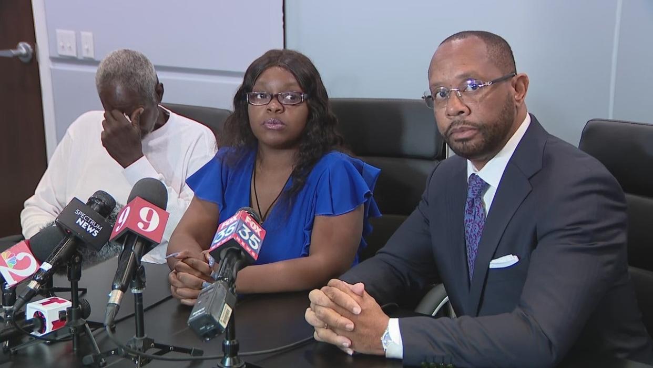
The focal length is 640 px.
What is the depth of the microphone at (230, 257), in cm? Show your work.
Edges: (251, 208), (199, 337)
Physical span parallel to the image plane ≈ 22.6 cm
Apparent span = √((251 − 199)² + (337 − 208)²) = 139 px
Distance = focal length × physical span / apparent span = 640 × 22.6 / 139 = 104.1 cm
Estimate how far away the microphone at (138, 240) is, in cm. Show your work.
Edges: (158, 180), (104, 325)
Physical span parallel to the image plane ≈ 27.2 cm
Apparent span = √((158 − 104)² + (325 − 180)²) = 155 px
Distance = focal length × physical span / apparent span = 640 × 27.2 / 155 = 112.3 cm
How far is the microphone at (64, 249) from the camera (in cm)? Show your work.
Edges: (9, 308), (115, 216)
Physical span parallel to the image plane ≈ 26.3 cm
Apparent span = √((115 − 9)² + (308 − 216)²) = 140 px
Distance = focal length × physical span / apparent span = 640 × 26.3 / 140 = 120.2 cm
